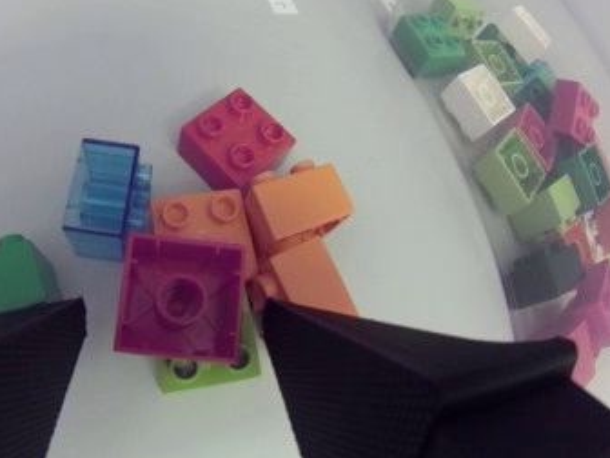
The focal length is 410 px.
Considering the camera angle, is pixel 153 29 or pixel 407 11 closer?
pixel 153 29

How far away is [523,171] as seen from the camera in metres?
0.169

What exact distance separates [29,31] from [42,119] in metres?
0.056

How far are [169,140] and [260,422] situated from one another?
114 millimetres

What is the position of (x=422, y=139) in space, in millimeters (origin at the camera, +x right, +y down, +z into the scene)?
(63, -45, 207)

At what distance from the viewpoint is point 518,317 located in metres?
0.188

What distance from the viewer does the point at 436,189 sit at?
0.200 metres

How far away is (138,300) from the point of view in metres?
0.101

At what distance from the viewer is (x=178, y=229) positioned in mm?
127

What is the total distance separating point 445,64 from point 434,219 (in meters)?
0.077

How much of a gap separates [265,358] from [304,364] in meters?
0.058

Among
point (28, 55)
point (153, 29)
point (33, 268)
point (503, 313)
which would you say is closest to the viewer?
point (33, 268)

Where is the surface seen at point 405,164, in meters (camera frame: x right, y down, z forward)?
(0.050, -0.030, 0.197)

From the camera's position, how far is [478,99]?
0.182 metres

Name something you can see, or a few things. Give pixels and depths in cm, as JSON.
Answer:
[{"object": "table", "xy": [69, 4], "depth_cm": 16.1}, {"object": "magenta brick", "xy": [180, 295], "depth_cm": 10.5}]

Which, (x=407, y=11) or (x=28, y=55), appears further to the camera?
(x=407, y=11)

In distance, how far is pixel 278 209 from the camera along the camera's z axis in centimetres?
12.9

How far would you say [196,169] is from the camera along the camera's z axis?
0.155m
